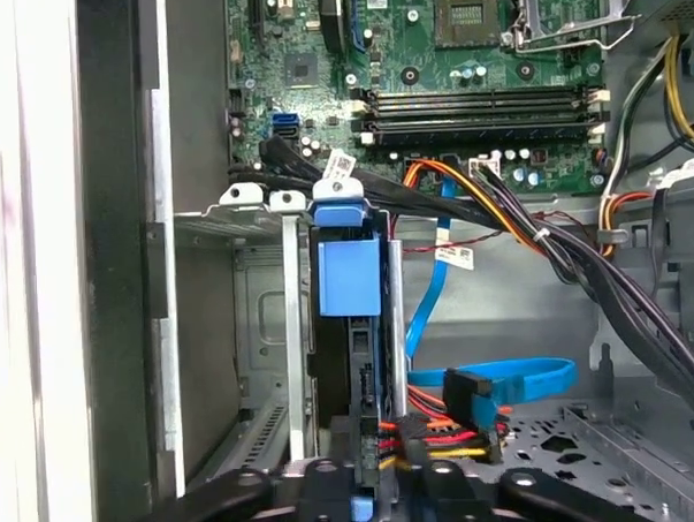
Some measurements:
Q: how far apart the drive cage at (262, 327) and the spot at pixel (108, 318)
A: 172 mm.
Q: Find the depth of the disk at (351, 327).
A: 165 mm.
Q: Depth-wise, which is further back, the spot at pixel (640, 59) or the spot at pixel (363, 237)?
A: The spot at pixel (640, 59).
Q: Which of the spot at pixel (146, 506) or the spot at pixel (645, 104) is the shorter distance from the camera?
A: The spot at pixel (146, 506).
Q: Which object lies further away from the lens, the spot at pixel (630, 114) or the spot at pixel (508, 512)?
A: The spot at pixel (630, 114).
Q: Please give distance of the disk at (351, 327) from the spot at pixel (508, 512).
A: 77 mm.
